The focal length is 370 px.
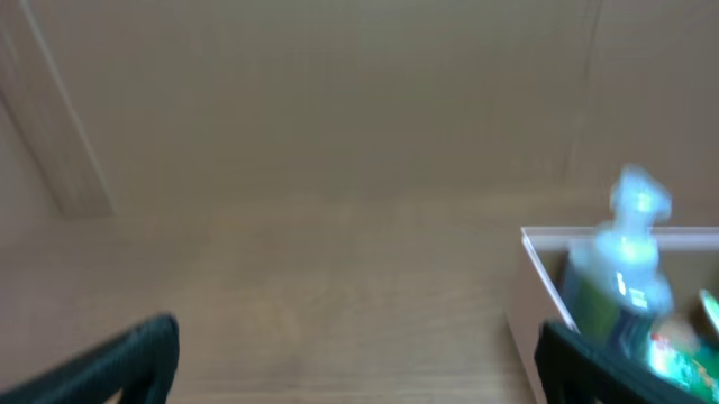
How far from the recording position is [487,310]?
1.299 ft

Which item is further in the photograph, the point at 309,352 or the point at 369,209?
the point at 369,209

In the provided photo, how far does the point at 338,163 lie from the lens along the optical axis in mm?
617

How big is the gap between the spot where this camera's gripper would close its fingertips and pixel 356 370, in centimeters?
27.1

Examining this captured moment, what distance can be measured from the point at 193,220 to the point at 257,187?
0.12m

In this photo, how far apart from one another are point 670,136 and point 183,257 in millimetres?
810

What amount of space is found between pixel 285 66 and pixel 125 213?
0.40 meters

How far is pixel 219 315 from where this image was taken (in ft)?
1.35

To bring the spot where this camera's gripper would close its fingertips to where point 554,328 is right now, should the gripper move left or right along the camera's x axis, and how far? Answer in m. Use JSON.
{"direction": "right", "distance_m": 0.048}

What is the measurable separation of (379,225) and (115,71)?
1.512ft

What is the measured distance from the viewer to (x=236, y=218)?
0.62m

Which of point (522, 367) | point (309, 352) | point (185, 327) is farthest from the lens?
point (185, 327)

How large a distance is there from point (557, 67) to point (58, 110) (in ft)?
2.56

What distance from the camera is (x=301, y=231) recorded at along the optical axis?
57.2 cm

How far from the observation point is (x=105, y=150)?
599 mm

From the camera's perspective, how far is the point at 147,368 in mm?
81

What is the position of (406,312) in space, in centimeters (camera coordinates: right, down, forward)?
(5.0, 12.0, 40.0)

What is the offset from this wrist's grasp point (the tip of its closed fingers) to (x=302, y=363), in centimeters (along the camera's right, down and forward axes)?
(-5.5, 12.0, 25.4)

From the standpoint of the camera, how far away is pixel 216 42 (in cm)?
52.6

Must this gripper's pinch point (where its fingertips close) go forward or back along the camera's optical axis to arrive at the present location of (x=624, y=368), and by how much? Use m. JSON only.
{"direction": "back", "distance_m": 0.028}

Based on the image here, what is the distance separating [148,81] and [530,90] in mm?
589

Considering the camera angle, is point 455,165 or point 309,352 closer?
point 309,352

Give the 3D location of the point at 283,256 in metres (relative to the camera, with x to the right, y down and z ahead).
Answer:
(-0.109, 0.075, 0.514)

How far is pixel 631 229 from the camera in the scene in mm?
264

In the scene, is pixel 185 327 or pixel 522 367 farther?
pixel 185 327

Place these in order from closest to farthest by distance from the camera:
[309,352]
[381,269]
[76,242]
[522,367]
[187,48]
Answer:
[522,367] → [309,352] → [381,269] → [187,48] → [76,242]

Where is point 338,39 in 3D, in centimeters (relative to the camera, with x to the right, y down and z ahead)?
(-3.2, -23.8, 52.9)
